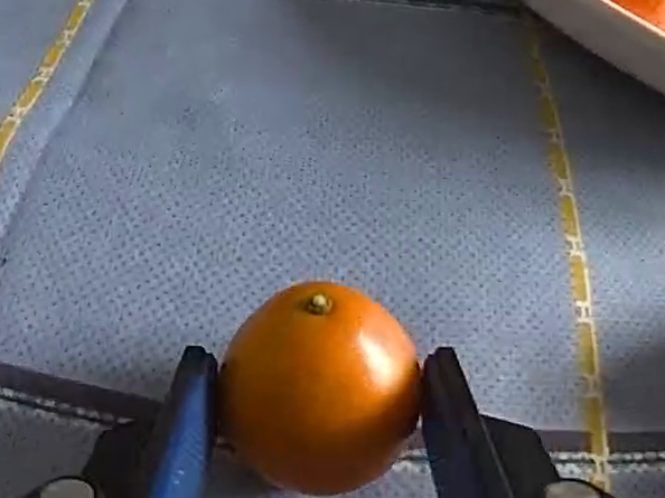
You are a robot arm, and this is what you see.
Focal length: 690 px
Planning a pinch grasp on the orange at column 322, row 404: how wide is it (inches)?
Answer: The orange at column 322, row 404: about 1.3 inches.
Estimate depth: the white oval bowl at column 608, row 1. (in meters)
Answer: Depth: 0.181 meters.
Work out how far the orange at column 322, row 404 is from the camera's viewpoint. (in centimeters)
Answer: 10.4 centimeters or so.
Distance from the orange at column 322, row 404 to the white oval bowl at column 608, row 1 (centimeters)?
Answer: I'd say 14.4 centimeters.
